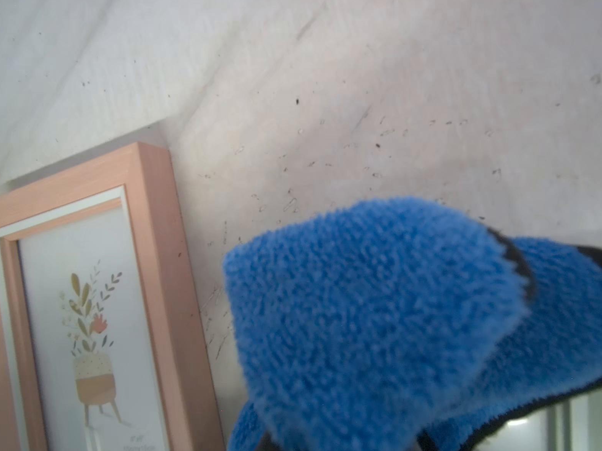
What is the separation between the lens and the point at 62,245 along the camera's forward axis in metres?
0.17

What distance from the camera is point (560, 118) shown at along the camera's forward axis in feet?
0.30

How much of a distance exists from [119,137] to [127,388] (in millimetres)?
139

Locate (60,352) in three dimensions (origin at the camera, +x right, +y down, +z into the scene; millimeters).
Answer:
(-152, 75, 176)

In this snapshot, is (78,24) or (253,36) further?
(78,24)

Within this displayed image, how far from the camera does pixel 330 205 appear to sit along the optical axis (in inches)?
4.88

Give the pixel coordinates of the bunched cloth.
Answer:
(375, 313)

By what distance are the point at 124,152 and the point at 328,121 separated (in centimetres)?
10.7

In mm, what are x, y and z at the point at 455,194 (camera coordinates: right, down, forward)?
(67, -12, 106)

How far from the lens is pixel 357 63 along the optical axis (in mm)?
118

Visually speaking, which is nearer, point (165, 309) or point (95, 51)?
point (165, 309)

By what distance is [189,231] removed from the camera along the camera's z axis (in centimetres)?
15.2

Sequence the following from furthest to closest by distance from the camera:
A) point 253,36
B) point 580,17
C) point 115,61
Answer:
point 115,61 > point 253,36 > point 580,17

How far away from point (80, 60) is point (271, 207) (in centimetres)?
16.0

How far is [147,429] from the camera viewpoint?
151 mm

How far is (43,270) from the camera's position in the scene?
178mm

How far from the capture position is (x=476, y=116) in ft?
0.34
